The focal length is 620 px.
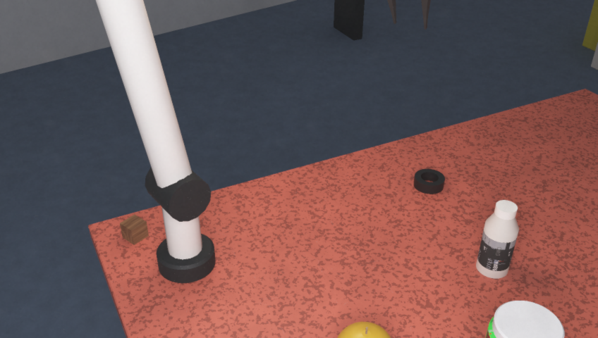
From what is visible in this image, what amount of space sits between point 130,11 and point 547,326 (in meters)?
0.58

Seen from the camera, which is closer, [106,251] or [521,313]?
[521,313]

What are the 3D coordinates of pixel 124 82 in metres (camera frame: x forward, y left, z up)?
(0.746, 0.210, 0.104)

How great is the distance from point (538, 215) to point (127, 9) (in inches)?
29.77

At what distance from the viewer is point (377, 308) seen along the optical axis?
34.74 inches

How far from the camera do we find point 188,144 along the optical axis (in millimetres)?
2546

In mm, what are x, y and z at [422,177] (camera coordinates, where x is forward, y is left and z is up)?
(1143, -228, -16)

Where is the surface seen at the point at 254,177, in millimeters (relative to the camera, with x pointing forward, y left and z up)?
(2348, 170, -31)

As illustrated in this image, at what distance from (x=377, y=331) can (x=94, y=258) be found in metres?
1.42

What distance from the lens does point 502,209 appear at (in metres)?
0.88

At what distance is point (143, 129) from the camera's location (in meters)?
0.78

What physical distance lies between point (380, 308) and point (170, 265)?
12.23 inches

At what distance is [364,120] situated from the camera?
8.936ft

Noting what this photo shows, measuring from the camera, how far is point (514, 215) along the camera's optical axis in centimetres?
88.3

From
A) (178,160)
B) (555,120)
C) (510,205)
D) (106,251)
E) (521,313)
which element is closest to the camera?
(521,313)

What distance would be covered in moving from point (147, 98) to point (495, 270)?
0.56 meters

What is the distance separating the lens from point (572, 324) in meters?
0.86

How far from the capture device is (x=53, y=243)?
2.02 metres

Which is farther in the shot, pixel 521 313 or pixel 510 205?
pixel 510 205

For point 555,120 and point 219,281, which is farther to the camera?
point 555,120

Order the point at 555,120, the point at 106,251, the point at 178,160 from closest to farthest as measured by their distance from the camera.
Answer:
the point at 178,160
the point at 106,251
the point at 555,120

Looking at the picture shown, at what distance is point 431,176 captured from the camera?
1143 millimetres

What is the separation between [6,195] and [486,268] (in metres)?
1.87
